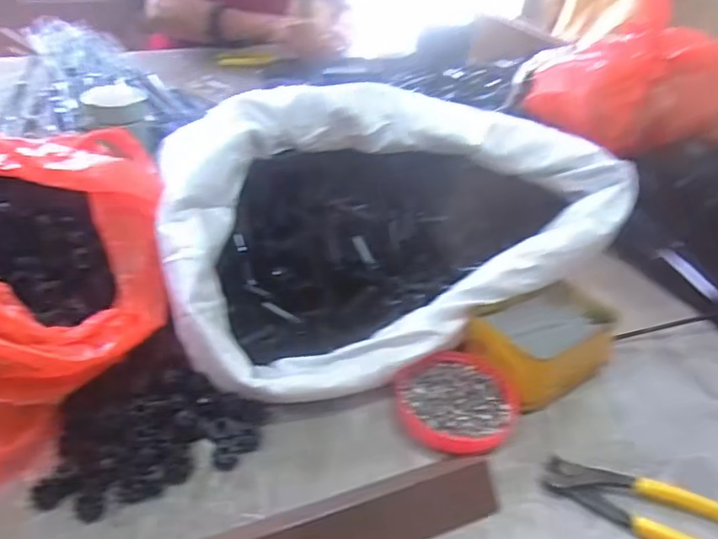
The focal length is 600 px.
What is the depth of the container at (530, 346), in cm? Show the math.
Endpoints: (517, 398), (615, 311)
Actual size ≈ 11.2 cm
Apparent size = √((615 − 517)² + (398 − 311)²) = 131 px
Distance from the camera = focal length × actual size ÷ apparent size = 600 × 11.2 ÷ 131 = 51.3 cm
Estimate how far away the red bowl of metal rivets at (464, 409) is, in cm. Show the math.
Endpoints: (395, 403), (518, 403)
Actual size ≈ 9.6 cm
Apparent size = 518 − 395 = 123 px
Distance from the camera = focal length × actual size ÷ apparent size = 600 × 9.6 ÷ 123 = 46.8 cm
